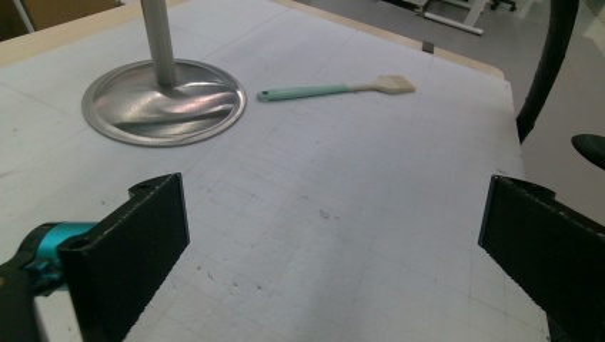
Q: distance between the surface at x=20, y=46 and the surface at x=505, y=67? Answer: 2617 mm
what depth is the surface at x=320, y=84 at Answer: 372 mm
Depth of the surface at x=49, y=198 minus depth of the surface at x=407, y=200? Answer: -54 mm
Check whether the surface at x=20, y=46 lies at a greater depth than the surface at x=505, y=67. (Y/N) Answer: N
